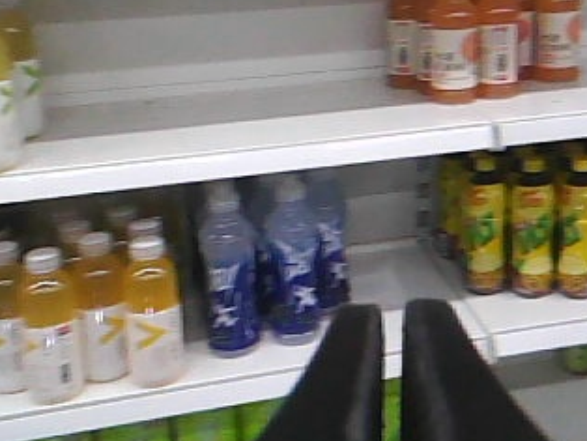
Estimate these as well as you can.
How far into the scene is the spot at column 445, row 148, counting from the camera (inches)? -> Roughly 44.3 inches.
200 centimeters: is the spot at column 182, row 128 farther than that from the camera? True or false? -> false
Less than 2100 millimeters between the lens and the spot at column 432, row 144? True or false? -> true
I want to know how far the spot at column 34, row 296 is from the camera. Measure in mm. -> About 1135 millimeters.
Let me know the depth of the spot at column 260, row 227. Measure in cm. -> Roughly 123.7 centimeters.
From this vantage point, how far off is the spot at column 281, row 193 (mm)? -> It's about 1224 millimeters away.
